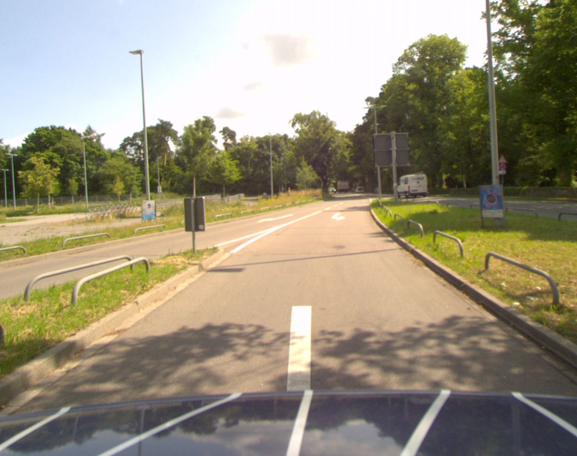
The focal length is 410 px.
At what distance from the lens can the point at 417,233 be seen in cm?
1180

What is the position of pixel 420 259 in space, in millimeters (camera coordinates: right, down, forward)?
(2774, 639, 8411)

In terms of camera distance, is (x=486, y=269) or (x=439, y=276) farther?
(x=439, y=276)

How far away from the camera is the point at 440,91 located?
50.0 metres

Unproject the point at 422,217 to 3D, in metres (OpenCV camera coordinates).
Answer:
(5.23, -0.42, 15.45)

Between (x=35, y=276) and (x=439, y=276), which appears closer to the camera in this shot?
(x=439, y=276)

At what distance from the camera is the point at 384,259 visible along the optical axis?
9.03 m

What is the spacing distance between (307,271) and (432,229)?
5707 mm

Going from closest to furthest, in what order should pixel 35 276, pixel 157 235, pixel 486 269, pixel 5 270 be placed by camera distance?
1. pixel 486 269
2. pixel 35 276
3. pixel 5 270
4. pixel 157 235

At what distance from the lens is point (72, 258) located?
12.0 m

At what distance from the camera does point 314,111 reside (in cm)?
6248

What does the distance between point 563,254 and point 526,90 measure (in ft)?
77.8

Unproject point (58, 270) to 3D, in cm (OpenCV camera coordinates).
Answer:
(-532, 96, 993)

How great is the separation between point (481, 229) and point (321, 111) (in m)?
67.6

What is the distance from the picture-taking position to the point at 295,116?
7680 cm

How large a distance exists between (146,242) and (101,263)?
4128mm

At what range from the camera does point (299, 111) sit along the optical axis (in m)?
77.9

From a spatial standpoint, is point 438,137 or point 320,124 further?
point 320,124

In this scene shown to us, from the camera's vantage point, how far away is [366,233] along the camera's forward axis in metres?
13.9

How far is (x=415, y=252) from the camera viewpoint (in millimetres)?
9145

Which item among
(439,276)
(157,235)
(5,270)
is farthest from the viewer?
(157,235)

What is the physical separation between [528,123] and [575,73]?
860 centimetres

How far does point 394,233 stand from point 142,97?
1410 centimetres
